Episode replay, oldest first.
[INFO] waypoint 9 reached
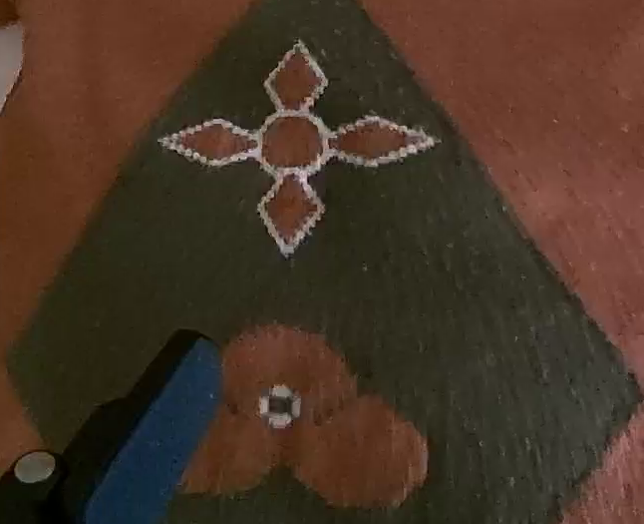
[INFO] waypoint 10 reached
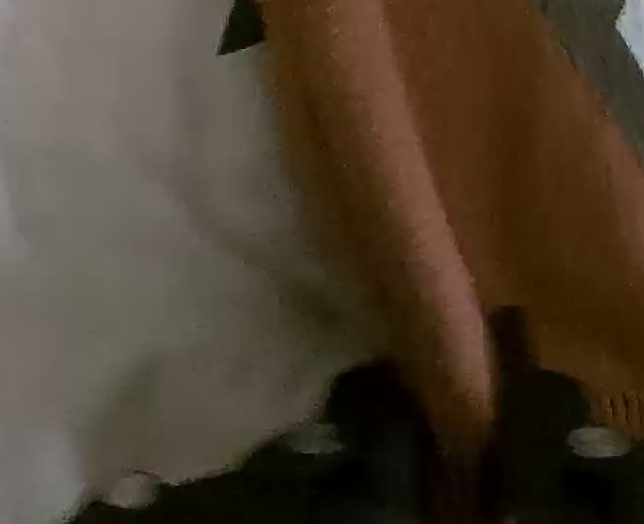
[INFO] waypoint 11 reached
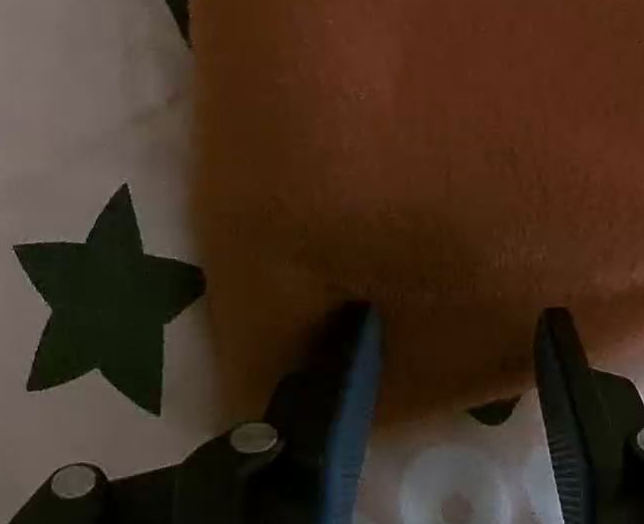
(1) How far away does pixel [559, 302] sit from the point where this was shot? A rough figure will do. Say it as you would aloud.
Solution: Thirteen centimetres
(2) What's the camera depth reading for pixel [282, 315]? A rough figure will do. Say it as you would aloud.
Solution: Twelve centimetres
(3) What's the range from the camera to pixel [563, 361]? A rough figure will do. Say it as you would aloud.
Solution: Ten centimetres
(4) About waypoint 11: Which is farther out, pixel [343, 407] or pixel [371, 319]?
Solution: Pixel [371, 319]
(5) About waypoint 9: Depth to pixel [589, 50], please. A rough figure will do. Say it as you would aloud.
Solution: Seventeen centimetres
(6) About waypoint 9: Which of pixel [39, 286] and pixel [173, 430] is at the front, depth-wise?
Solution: Pixel [173, 430]
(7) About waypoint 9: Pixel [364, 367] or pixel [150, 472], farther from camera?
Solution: Pixel [364, 367]
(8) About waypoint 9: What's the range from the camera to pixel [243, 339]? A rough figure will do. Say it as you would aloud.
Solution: Seventeen centimetres
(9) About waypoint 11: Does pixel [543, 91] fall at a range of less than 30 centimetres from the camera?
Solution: Yes
